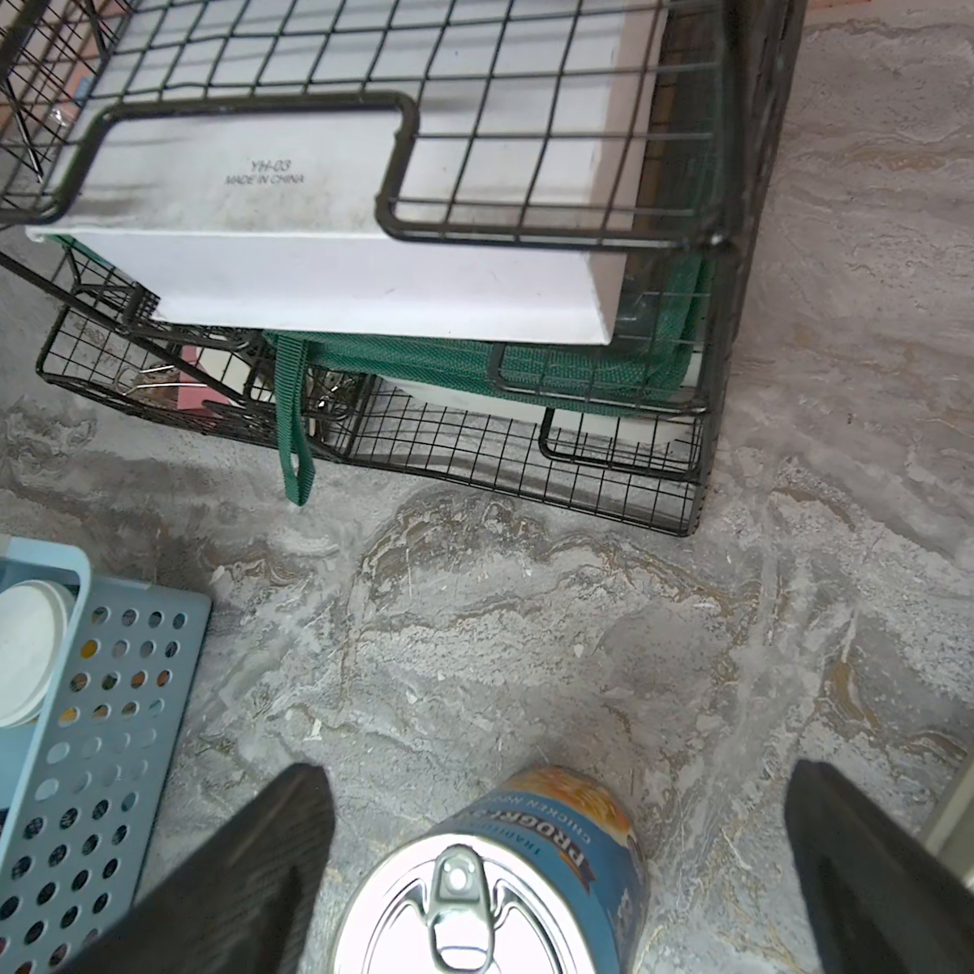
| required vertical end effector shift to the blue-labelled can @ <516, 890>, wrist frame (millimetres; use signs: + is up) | -82 |
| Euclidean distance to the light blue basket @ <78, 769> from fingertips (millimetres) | 307 |
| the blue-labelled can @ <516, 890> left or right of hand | left |
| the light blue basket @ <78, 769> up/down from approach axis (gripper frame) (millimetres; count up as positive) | -151 |
